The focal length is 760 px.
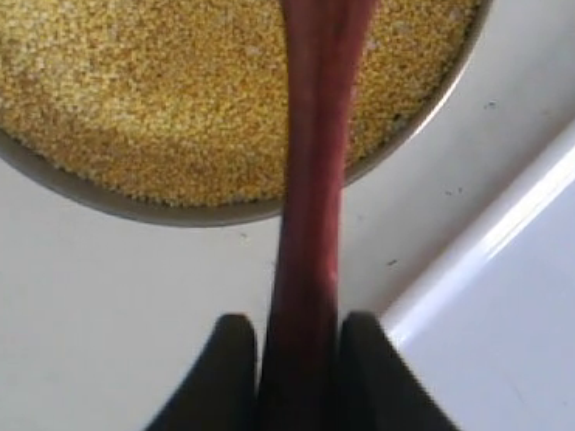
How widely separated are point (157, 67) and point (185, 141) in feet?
0.07

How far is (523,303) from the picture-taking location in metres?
0.28

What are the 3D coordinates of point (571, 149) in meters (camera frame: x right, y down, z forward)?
(0.097, -0.023, 0.260)

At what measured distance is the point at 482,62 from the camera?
257 millimetres

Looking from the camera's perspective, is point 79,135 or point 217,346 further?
point 79,135

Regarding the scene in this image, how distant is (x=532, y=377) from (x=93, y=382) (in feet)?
0.54

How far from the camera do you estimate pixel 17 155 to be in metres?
0.20

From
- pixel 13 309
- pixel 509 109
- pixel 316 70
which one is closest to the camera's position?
pixel 316 70

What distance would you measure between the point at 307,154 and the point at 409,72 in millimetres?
97

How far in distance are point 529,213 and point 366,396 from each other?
0.639 feet

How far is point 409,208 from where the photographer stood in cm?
27.3

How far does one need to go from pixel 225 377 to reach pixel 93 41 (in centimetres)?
12.6

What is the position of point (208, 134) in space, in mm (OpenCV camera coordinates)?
(-21, -21, 200)

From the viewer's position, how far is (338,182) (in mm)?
107

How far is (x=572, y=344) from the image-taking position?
0.947ft

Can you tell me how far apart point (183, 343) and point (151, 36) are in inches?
5.10

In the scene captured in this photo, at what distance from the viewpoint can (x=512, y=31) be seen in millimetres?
253

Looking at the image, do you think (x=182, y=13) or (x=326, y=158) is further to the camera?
(x=182, y=13)

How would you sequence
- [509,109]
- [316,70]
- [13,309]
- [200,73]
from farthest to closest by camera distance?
[13,309]
[509,109]
[200,73]
[316,70]

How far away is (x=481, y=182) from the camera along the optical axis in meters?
0.27

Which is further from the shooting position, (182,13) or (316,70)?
(182,13)

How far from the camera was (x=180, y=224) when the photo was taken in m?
0.20

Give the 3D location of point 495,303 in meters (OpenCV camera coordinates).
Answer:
(0.077, 0.032, 0.283)
